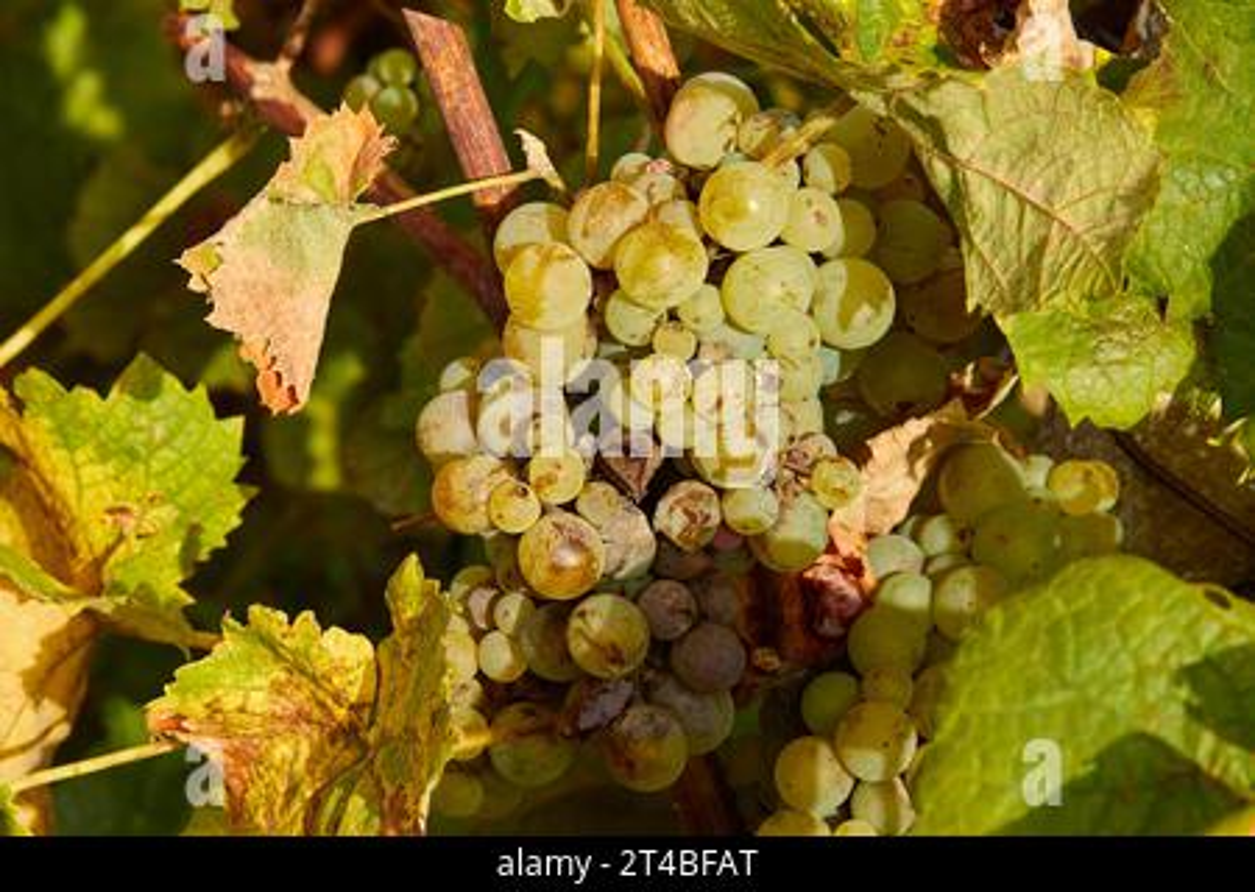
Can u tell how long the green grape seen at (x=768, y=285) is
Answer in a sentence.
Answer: I'd say 15 mm.
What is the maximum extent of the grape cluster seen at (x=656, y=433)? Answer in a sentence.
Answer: I'd guess 120 mm.
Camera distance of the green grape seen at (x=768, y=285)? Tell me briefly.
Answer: Looks like 472 mm.
